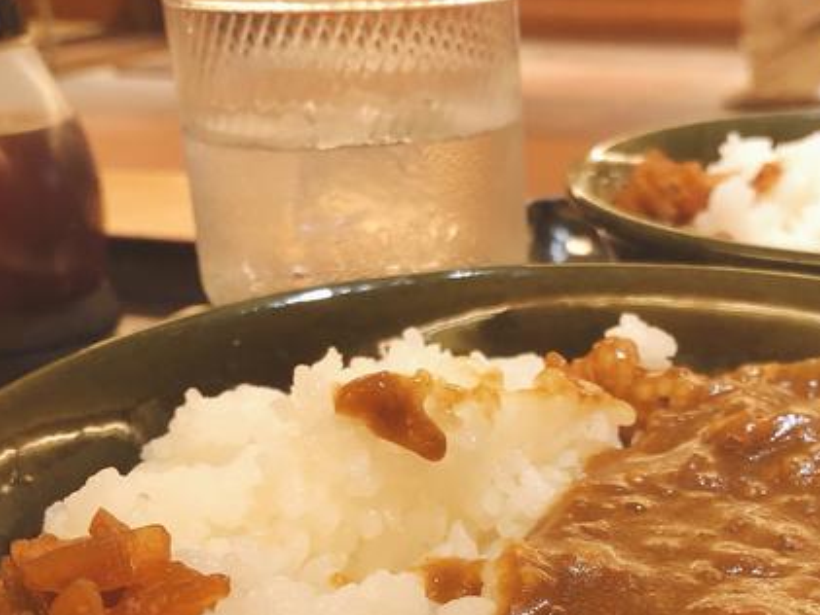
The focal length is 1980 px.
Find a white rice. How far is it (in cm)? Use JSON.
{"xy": [337, 602], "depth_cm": 32.8}
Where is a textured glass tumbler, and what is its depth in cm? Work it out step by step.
Location: (349, 125)
Edges: (182, 117), (517, 129)
Apparent span = √((517 − 182)² + (129 − 117)²) = 335 px
True span ≈ 7.9 cm
Distance from the camera = focal length × true span / apparent span = 1980 × 7.9 / 335 = 46.7 cm
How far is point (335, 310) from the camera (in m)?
0.40
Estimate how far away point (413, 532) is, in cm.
36.1
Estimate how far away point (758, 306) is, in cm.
41.0
